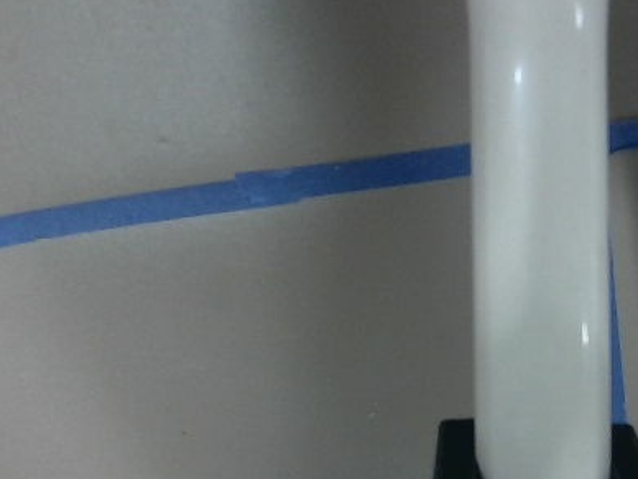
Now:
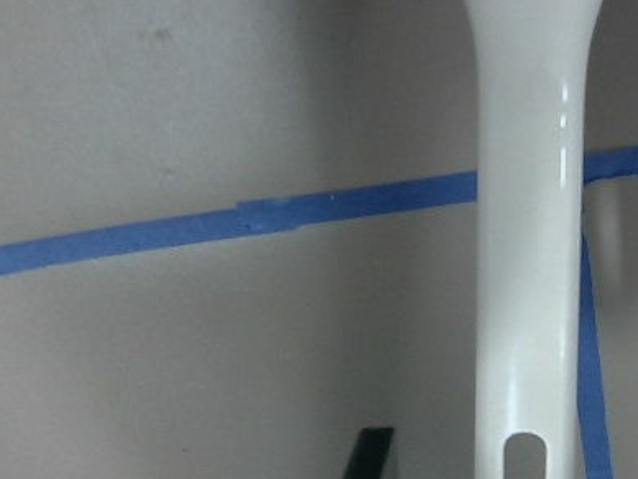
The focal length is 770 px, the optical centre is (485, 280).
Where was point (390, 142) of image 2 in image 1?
[398, 109]
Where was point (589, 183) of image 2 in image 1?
[610, 154]
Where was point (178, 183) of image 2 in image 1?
[173, 153]
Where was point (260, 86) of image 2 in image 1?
[259, 48]
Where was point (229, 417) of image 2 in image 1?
[229, 400]
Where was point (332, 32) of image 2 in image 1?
out of view
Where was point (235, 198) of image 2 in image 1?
[234, 169]
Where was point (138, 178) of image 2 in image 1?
[132, 147]
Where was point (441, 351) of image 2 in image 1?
[451, 333]
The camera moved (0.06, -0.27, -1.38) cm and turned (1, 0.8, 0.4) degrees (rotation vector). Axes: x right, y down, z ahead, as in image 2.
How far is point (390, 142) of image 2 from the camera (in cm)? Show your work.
Same point in image 1: (398, 109)
Lens distortion: small
Corrected for the turn = (398, 109) rotated by (-1, -0.8, -0.4) degrees = (386, 123)
Disparity in y = 123 − 142 = -19 px
Pixels from centre = 123 − 280 = -157 px
Depth = (focal length × move down − pixels from centre × move ahead) ÷ disparity = (770 × (-0.27) − (-157) × (-1.38)) ÷ (-19) = (-207.9 − 216.66) ÷ (-19) = -424.56 ÷ (-19) = 22.3 cm
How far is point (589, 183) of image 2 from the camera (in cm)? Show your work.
Same point in image 1: (610, 154)
Lens distortion: small
Corrected for the turn = (610, 154) rotated by (-1, -0.8, -0.4) degrees = (598, 167)
Disparity in y = 167 − 183 = -16 px
Pixels from centre = 167 − 280 = -113 px
Depth = (focal length × move down − pixels from centre × move ahead) ÷ disparity = (770 × (-0.27) − (-113) × (-1.38)) ÷ (-16) = (-207.9 − 155.94) ÷ (-16) = -363.84 ÷ (-16) = 22.7 cm
